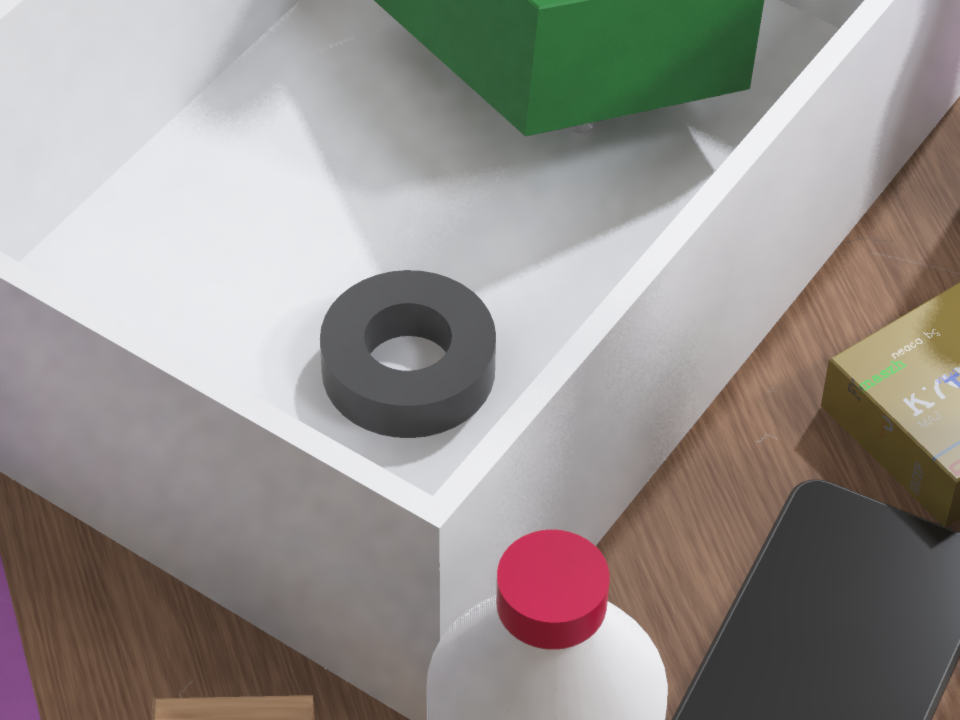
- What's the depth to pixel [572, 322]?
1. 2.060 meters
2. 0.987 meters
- 2
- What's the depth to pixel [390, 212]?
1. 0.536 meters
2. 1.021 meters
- 2
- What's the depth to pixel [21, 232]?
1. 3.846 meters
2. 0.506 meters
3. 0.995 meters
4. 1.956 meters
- 3
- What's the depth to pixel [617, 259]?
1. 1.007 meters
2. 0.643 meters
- 1
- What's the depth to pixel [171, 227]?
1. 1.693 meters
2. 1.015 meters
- 2
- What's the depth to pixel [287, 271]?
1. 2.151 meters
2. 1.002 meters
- 2
